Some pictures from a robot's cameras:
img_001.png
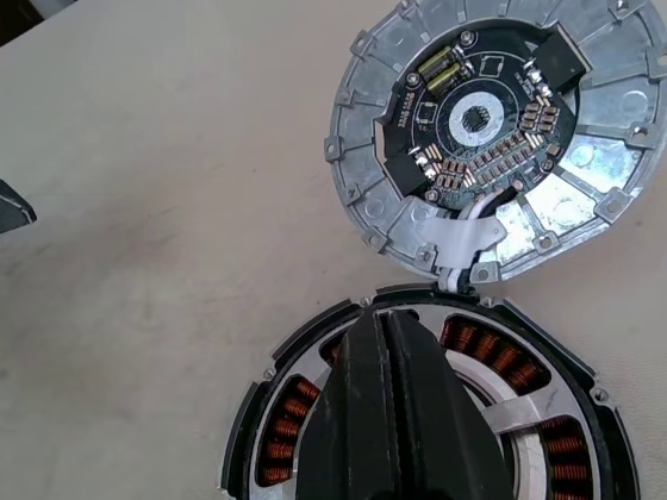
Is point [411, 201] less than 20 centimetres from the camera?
Yes

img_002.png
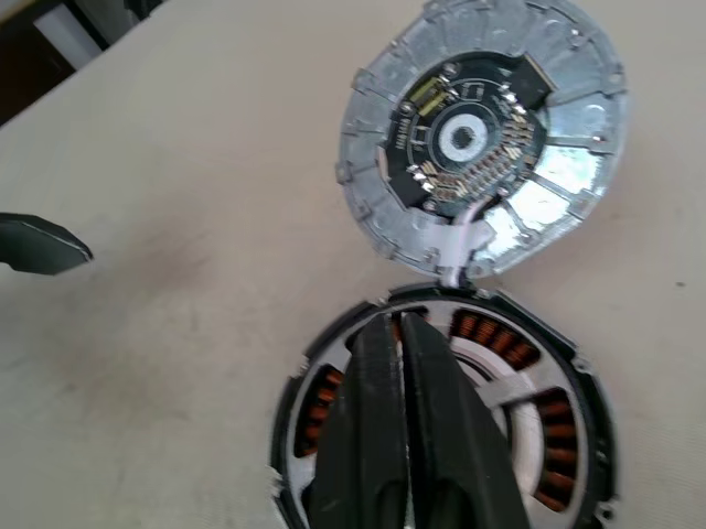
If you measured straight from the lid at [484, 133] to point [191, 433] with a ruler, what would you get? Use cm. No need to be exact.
15 centimetres

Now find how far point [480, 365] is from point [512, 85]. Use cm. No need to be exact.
8 centimetres

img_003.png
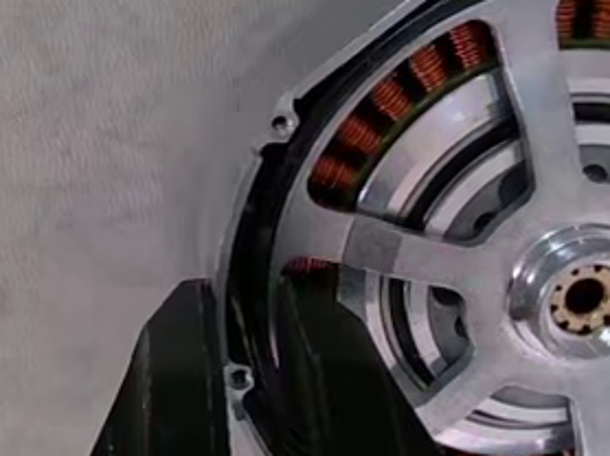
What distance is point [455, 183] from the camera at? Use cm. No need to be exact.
11 centimetres

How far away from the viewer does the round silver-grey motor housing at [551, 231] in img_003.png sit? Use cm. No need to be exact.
11 centimetres

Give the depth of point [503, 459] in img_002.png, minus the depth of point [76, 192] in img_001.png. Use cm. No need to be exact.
-21 centimetres

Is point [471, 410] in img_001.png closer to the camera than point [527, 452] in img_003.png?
Yes

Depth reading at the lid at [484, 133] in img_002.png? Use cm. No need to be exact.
13 centimetres

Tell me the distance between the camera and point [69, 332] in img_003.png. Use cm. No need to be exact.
13 centimetres

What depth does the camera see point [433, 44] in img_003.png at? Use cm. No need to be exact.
11 centimetres

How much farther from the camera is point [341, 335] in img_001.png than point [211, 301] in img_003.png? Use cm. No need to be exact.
3 centimetres

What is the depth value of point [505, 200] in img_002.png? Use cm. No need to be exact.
13 centimetres

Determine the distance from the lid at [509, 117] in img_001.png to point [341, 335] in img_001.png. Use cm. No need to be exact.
7 centimetres

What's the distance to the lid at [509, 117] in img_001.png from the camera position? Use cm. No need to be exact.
12 centimetres

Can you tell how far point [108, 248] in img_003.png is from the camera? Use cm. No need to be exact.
13 centimetres

